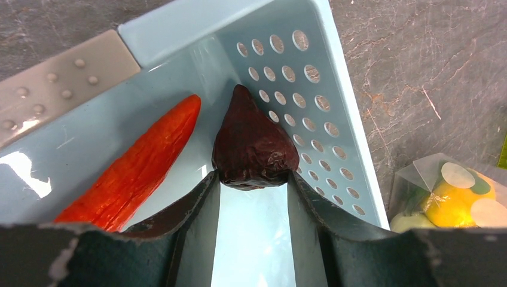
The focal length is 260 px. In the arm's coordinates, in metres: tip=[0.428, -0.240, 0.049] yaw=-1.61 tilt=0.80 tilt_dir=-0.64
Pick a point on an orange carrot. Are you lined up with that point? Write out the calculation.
Orange carrot: pixel (104, 207)
Going straight down, the gripper lands at: (254, 176)
Gap right in the picture ≈ -0.076 m
Gap up in the picture ≈ -0.004 m
Picture right, in the arm's axes = (cos(yaw), sin(yaw)) = (cos(-1.61), sin(-1.61)) = (-0.039, -0.999)
Picture up, in the arm's axes = (-sin(yaw), cos(yaw)) = (0.999, -0.039)
Move = gap right × picture right + gap up × picture up = -0.076 × (-0.039, -0.999) + (-0.004) × (0.999, -0.039) = (-0.001, 0.076) m
Target = tip + move = (0.428, -0.240) + (-0.001, 0.076) = (0.427, -0.164) m
Length of the move = √((-0.001)² + 0.076²) = 0.076 m
Lined up (within 0.02 m)? 0.076 ≥ 0.02, so no
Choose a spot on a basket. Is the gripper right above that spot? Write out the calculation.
Basket: pixel (205, 46)
Going straight down, the gripper lands at: (254, 176)
Gap right in the picture ≈ -0.015 m
Gap up in the picture ≈ 0.073 m
Picture right, in the arm's axes = (cos(yaw), sin(yaw)) = (cos(-1.61), sin(-1.61)) = (-0.039, -0.999)
Picture up, in the arm's axes = (-sin(yaw), cos(yaw)) = (0.999, -0.039)
Move = gap right × picture right + gap up × picture up = -0.015 × (-0.039, -0.999) + 0.073 × (0.999, -0.039) = (0.074, 0.012) m
Target = tip + move = (0.428, -0.240) + (0.074, 0.012) = (0.502, -0.228) m
Length of the move = √(0.074² + 0.012²) = 0.075 m
Lined up (within 0.02 m)? 0.075 ≥ 0.02, so no
